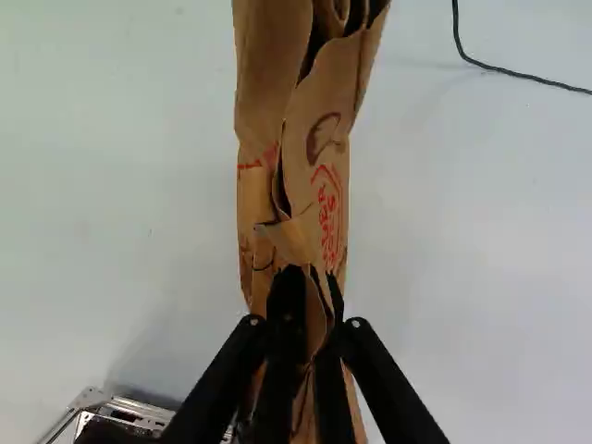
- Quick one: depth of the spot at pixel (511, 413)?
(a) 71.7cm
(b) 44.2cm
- a
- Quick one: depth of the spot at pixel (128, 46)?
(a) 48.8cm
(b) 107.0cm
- a
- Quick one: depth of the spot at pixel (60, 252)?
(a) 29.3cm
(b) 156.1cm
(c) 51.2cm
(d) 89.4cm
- c
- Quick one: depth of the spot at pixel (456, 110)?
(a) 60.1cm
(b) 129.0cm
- a
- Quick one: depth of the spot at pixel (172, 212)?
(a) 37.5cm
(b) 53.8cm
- b
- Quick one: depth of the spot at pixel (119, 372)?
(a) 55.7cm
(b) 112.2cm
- a
